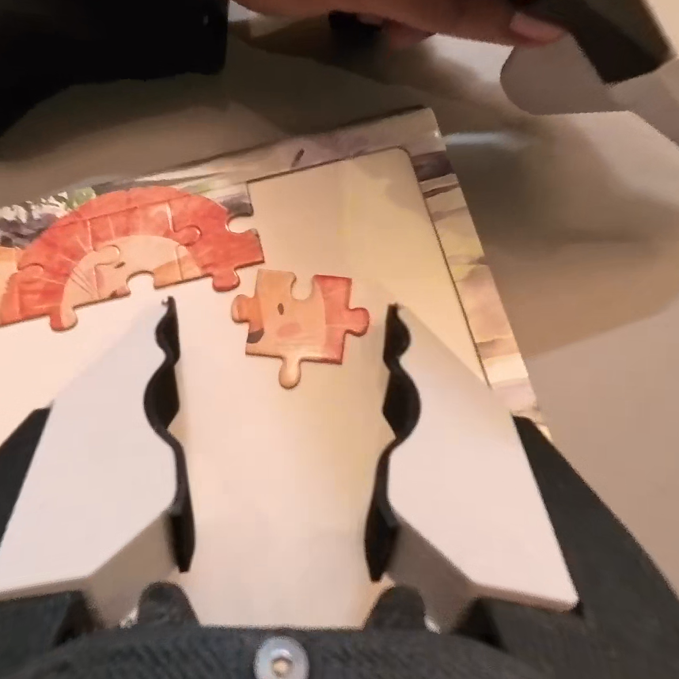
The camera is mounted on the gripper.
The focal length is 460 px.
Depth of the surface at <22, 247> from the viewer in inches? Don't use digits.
Seven inches
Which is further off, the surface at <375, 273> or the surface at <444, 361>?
The surface at <375, 273>
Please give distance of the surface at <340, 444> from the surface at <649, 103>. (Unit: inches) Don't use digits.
Five inches
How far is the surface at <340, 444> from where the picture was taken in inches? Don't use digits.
Six inches
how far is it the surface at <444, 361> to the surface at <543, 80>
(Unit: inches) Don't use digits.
Four inches
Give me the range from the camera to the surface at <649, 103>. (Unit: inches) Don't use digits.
Five inches
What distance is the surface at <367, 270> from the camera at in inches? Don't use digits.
Seven inches
